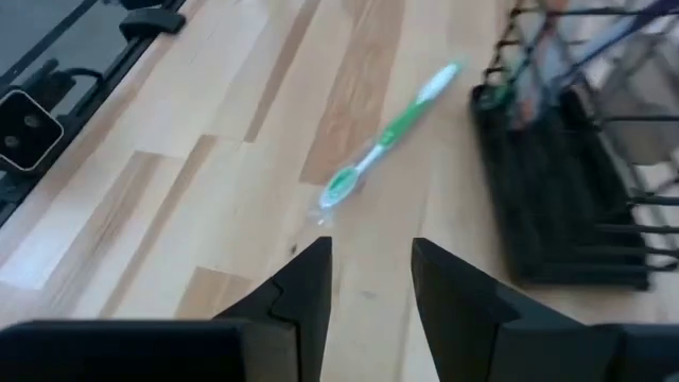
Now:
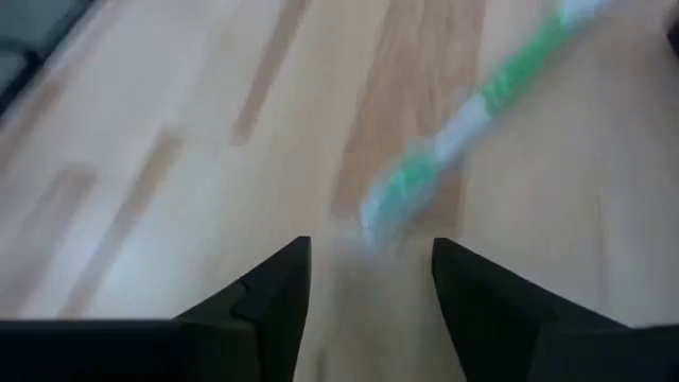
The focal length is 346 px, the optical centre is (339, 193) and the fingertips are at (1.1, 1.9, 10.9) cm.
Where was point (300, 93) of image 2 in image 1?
[286, 117]
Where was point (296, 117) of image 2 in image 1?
[283, 130]
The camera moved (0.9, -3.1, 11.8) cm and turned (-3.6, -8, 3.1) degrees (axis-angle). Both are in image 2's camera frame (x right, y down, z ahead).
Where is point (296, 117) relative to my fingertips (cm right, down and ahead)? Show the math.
Match in image 1: (283, 130)
Lens distortion: small
Without the rotation = (283, 130) rotated by (3.6, 8, -3.1) degrees = (327, 110)
Shift in x = 327 − 296 = 31 px
Pixels from centre = 327 − 339 = -12 px
Depth = (focal length × move right − pixels from centre × move ahead) / shift = (346 × 0.9 − (-12) × 11.8) / 31 = (311.4 − (-141.6)) / 31 = 453 / 31 = 14.6 cm
Right of the camera = (x − centre x) × depth / focal length = (296 − 339) × 14.6 / 346 = -1.8 cm
Down from the camera = (y − centre y) × depth / focal length = (117 − 193) × 14.6 / 346 = -3.2 cm
From the fingertips = (right, down, depth) − fingertips = (-1.8, -3.2, 14.6) − (1.1, 1.9, 10.9) = (-2.9, -5.1, 3.7) cm
Would closing now pinch that exact spot? no
